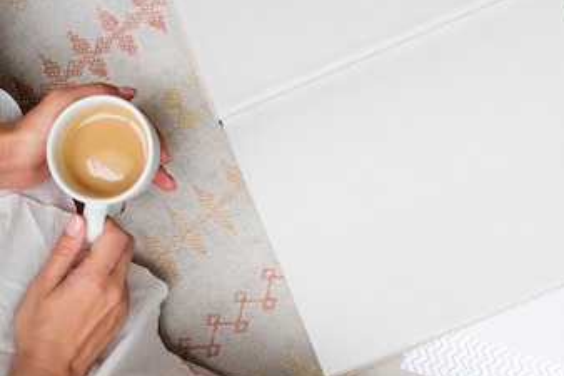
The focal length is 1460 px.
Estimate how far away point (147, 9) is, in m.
1.205
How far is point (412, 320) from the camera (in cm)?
116.1
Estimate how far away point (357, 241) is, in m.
1.159
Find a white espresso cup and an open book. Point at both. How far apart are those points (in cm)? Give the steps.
White espresso cup: pixel (102, 156), depth ≈ 105.6 cm
Open book: pixel (394, 54), depth ≈ 115.9 cm
Gap across the image ≈ 22.9 cm
Depth gap = 115.9 − 105.6 = 10.3 cm
Total distance = √(gap across the image² + depth gap²) = √(22.9² + 10.3²) = 25.1 cm
